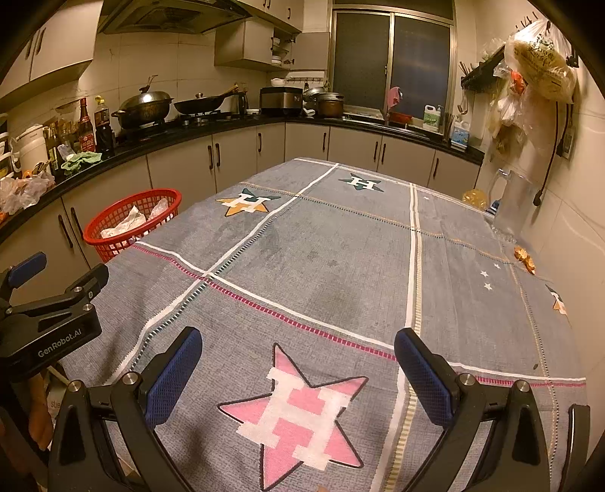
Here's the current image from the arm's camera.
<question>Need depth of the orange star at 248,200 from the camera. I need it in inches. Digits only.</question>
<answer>14.7</answer>
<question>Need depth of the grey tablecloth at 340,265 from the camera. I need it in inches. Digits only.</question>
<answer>10.2</answer>
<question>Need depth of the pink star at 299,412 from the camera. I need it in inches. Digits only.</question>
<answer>5.2</answer>
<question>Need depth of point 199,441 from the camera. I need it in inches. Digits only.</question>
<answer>4.1</answer>
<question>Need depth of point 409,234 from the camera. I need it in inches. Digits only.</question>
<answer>12.8</answer>
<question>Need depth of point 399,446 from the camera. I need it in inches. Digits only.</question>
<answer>4.2</answer>
